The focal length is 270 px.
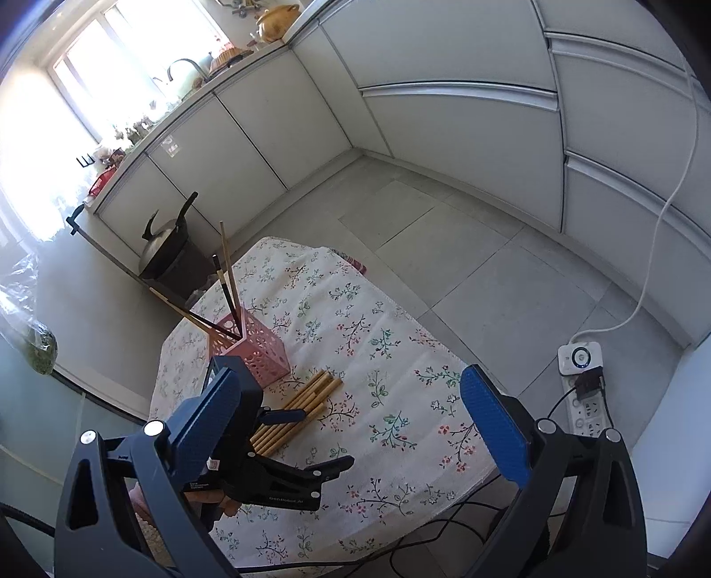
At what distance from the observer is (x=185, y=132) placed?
89.5 centimetres

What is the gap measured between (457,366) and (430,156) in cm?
72.6

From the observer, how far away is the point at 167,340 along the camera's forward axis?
0.648 metres

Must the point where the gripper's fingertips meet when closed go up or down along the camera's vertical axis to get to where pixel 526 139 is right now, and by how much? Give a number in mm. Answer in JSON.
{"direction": "up", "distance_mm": 342}

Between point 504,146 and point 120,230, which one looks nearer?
point 504,146

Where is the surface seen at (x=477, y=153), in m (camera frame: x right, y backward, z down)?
(0.319, -0.570, -0.353)

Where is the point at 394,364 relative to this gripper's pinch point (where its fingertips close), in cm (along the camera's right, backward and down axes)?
(5.1, -18.7, 4.7)

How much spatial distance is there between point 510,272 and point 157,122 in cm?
201.6

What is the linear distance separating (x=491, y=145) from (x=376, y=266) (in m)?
0.481

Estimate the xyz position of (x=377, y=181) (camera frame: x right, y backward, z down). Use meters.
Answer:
(0.115, -1.126, -0.492)

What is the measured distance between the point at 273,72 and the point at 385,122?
613 mm

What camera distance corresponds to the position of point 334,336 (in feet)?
1.265

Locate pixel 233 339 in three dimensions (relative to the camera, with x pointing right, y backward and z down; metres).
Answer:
(-0.178, -0.383, 0.069)

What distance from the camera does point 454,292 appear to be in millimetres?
645

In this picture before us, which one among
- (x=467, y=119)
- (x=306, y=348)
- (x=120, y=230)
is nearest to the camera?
(x=306, y=348)

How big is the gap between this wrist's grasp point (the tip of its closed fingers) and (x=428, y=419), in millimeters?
180

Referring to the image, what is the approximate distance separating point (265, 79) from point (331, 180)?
638 millimetres

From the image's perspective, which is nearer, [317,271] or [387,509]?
[387,509]

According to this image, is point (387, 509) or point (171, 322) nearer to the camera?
point (387, 509)

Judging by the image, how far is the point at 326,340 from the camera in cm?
38.7

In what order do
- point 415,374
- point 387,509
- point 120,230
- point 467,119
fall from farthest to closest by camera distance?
1. point 120,230
2. point 467,119
3. point 415,374
4. point 387,509

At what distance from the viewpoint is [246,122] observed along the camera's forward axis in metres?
1.002

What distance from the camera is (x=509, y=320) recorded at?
533 millimetres

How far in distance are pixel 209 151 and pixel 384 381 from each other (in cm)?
122.7

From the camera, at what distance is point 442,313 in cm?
63.0

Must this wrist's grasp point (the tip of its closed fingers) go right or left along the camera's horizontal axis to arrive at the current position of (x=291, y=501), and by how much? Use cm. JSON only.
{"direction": "left", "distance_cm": 4.9}

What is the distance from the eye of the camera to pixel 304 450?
30.1 centimetres
